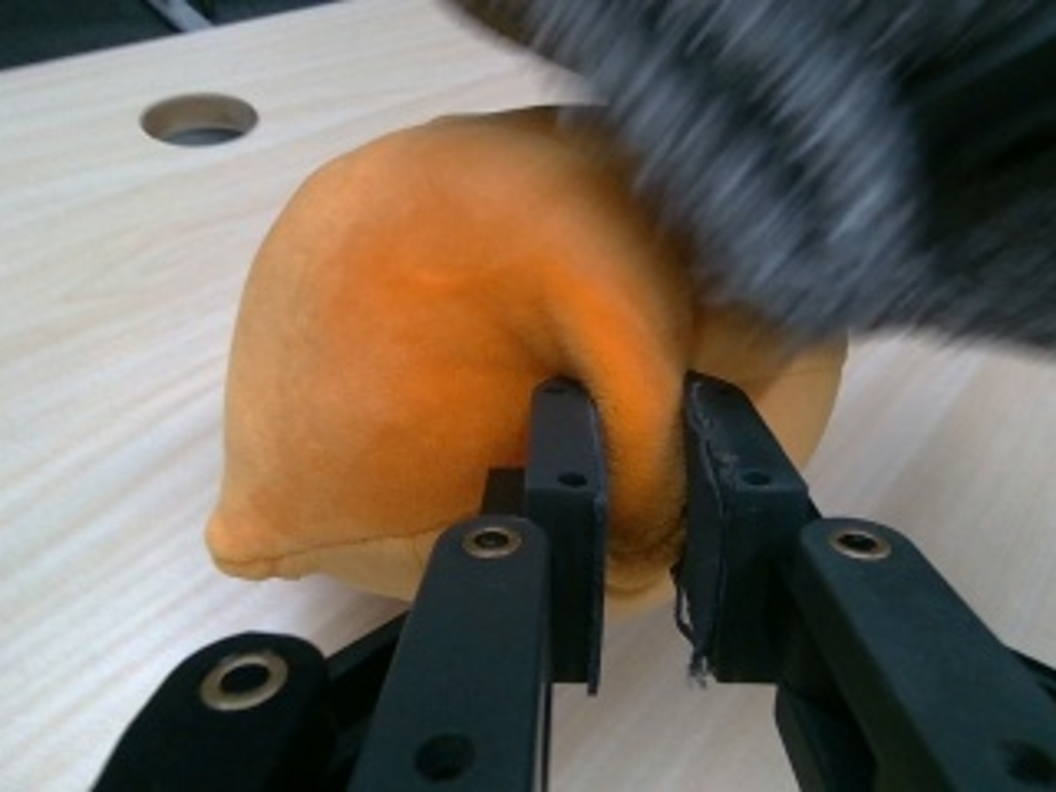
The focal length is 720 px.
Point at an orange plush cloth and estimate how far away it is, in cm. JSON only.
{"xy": [417, 348], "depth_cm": 10.4}
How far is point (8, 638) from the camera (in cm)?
16.8
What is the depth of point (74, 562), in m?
0.182
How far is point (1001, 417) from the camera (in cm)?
27.5
